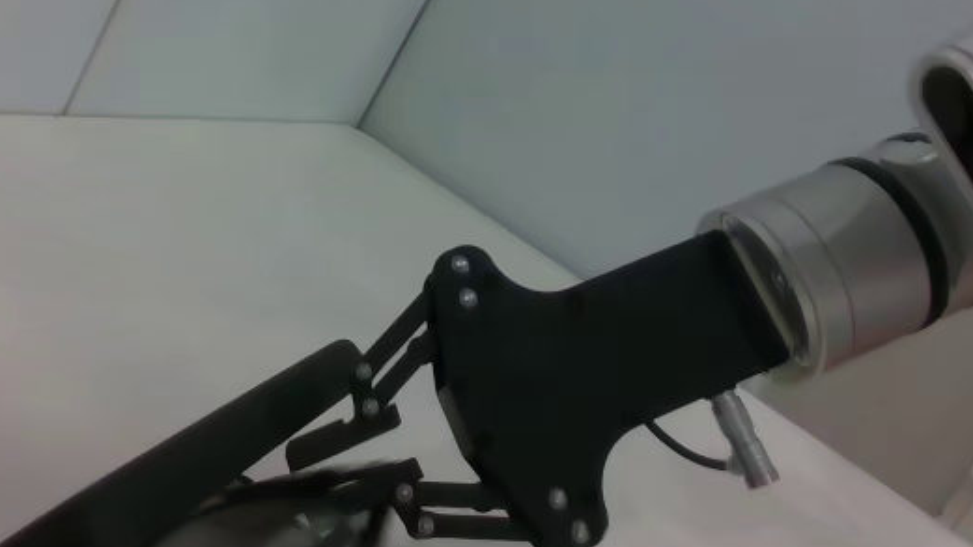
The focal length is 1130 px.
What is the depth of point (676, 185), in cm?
90.8
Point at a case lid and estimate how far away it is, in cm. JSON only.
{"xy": [155, 480], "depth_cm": 25.2}
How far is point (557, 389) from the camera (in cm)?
33.0
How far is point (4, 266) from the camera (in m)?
0.481
